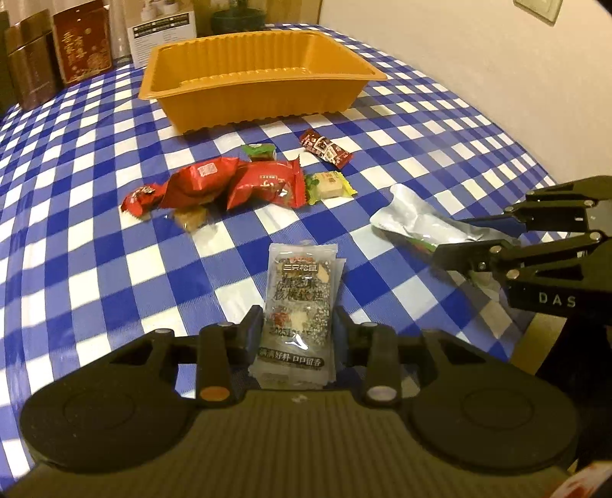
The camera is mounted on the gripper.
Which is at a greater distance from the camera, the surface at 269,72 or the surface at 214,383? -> The surface at 269,72.
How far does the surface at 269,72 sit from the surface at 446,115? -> 28.9 centimetres.
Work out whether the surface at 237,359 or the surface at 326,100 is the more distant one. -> The surface at 326,100.
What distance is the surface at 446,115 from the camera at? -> 38.0 centimetres.
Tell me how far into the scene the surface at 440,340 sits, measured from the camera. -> 8.2 centimetres.
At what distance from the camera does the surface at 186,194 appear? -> 18.4 centimetres.
